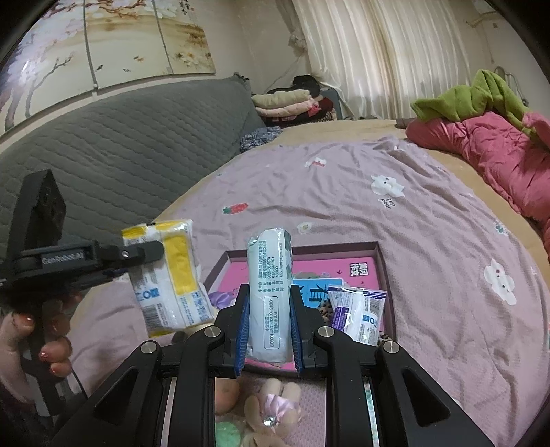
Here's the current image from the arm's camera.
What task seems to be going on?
Packaged items are being put into or taken out of a shallow box on a bed.
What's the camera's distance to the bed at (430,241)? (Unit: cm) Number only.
32.0
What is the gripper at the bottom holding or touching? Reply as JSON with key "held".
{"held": "white and silver packet"}
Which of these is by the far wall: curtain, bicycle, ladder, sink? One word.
Curtain
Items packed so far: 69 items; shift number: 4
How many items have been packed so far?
69 items
